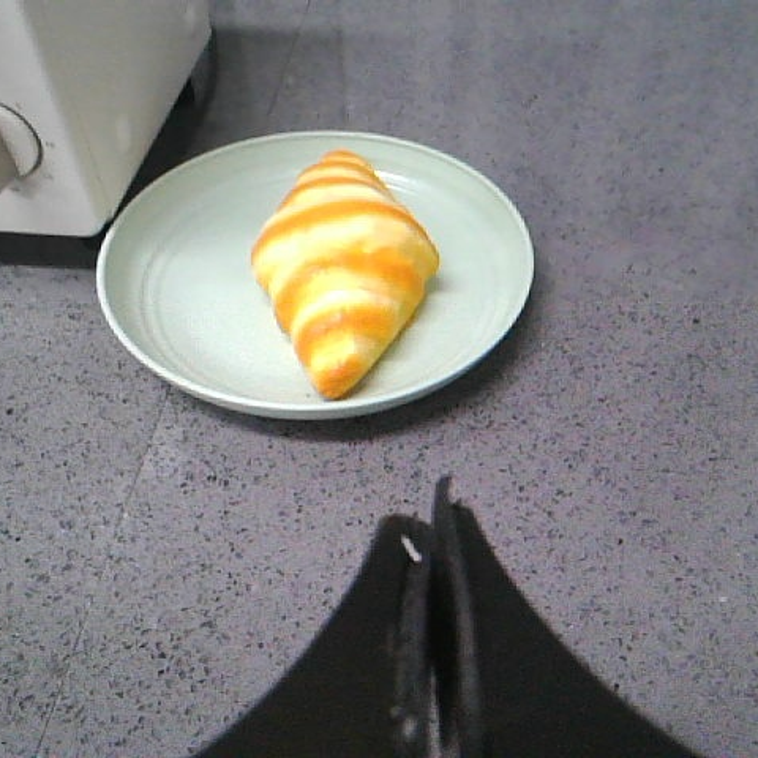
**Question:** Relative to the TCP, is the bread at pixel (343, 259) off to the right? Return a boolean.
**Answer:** false

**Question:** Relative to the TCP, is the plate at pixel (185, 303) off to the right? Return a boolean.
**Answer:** false

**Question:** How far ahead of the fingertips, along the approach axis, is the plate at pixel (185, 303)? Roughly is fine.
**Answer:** Approx. 25 centimetres.

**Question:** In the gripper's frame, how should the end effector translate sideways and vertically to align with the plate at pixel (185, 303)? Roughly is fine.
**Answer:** 11 centimetres left, 3 centimetres down.

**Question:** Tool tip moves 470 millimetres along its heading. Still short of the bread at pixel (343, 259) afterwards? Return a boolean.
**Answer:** false

